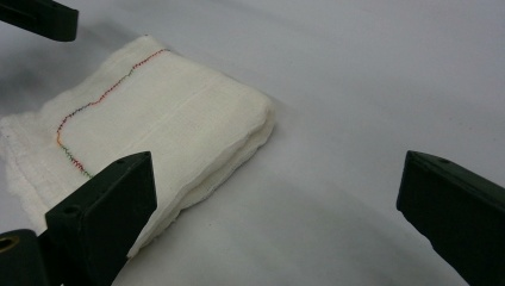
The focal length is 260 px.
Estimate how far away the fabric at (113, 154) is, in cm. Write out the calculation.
Real span ≈ 14.6 cm
Opposite edges: (27, 213), (229, 77)
Apparent span = √((229 - 27)² + (213 - 77)²) = 244 px
Distance from the camera = focal length × real span / apparent span = 260 × 14.6 / 244 = 15.6 cm
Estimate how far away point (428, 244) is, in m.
0.111
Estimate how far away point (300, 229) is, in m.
0.124
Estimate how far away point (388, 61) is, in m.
0.169
